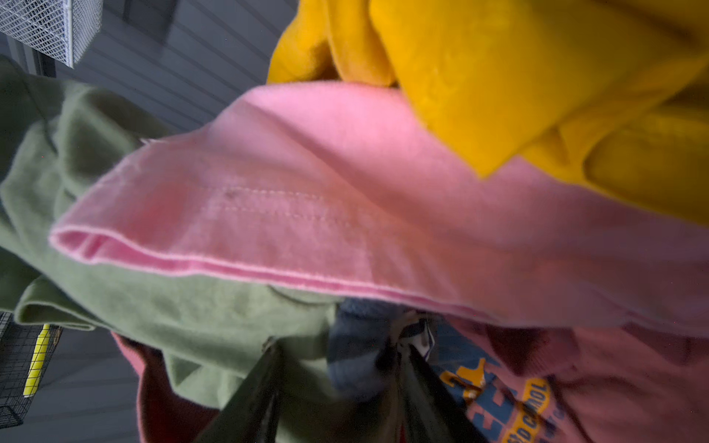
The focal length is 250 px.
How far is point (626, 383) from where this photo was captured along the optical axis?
134 millimetres

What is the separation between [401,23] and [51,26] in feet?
1.66

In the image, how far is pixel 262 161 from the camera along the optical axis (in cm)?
7.9

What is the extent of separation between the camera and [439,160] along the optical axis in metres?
0.07

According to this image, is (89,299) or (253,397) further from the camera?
(89,299)

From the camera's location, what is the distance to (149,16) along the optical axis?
41.9 cm

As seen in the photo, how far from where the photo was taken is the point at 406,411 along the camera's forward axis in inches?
2.96

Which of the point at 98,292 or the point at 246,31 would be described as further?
the point at 246,31

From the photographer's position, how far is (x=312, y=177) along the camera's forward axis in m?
0.07

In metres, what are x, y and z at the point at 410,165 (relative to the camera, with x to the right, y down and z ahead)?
(0.021, -0.014, 0.075)

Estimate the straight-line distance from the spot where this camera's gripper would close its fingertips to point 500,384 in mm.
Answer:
132

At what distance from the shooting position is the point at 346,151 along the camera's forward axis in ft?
0.27

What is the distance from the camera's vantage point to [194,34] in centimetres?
44.2

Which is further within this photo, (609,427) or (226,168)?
(609,427)

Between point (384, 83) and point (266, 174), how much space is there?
4.4cm

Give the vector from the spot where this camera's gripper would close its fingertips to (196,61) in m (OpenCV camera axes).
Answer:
(-0.286, -0.336, 0.396)

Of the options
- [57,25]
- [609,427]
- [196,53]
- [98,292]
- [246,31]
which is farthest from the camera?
[196,53]

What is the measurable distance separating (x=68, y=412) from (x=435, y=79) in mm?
934

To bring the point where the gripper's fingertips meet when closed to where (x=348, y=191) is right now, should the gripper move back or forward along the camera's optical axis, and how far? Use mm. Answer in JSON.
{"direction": "back", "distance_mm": 20}

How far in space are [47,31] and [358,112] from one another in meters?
0.50

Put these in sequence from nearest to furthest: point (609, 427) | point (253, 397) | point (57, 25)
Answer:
point (253, 397)
point (609, 427)
point (57, 25)

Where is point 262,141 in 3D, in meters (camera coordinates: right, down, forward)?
(-0.027, -0.023, 0.083)

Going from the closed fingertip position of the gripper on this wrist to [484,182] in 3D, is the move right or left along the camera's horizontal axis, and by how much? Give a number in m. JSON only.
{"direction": "right", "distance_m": 0.040}

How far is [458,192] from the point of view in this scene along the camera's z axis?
0.234 feet

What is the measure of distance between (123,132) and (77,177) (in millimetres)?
20

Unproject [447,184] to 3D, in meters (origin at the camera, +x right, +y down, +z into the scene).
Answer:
(0.031, -0.008, 0.072)
